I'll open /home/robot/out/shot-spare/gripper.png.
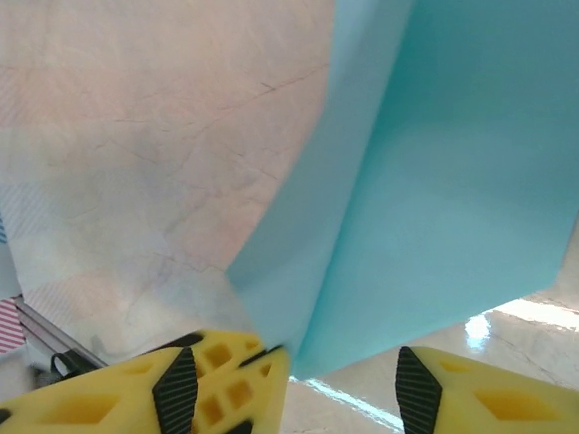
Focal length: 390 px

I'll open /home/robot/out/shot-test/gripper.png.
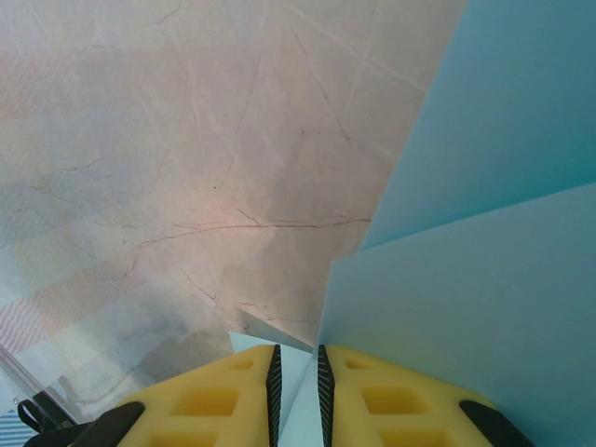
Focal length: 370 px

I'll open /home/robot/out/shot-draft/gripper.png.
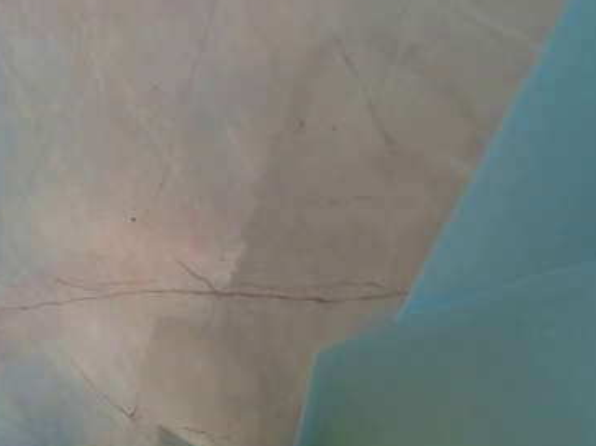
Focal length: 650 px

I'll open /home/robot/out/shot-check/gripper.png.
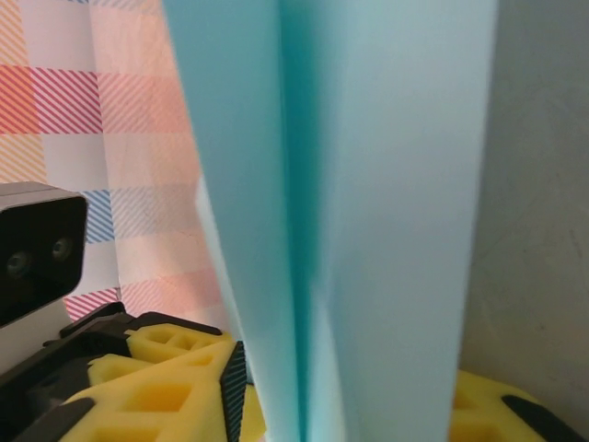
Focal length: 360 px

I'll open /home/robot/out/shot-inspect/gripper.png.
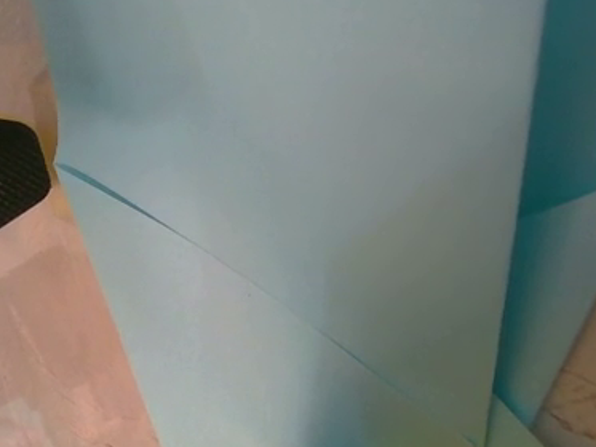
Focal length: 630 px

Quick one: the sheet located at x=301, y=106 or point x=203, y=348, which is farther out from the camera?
point x=203, y=348

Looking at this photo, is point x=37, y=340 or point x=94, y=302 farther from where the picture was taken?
point x=37, y=340

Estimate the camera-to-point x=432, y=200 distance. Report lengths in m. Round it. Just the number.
0.07

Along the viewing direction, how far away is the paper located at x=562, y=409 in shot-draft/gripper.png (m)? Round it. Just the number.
0.06

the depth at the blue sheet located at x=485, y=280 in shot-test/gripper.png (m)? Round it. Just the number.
0.06

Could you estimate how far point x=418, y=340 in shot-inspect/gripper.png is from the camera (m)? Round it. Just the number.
0.08

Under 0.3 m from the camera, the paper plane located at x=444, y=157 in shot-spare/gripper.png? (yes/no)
Yes.

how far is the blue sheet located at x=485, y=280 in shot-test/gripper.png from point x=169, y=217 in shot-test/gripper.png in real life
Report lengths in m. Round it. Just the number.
0.09

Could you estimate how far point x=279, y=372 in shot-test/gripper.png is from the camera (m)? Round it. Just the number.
0.09

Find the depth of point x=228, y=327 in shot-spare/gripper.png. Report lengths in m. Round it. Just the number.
0.25

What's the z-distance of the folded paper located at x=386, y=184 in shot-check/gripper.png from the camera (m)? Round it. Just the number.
0.07

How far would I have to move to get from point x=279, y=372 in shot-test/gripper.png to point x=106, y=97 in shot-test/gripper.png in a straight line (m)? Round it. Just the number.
0.10

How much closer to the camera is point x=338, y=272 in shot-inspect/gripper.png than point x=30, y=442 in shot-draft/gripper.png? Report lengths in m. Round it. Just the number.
0.06

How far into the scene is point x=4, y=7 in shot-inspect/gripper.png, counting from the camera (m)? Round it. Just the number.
0.13

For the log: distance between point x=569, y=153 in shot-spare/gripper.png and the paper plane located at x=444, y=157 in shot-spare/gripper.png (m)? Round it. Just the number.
0.04

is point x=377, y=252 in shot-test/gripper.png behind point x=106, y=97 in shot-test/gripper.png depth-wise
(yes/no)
No.

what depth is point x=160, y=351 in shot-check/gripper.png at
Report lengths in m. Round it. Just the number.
0.14

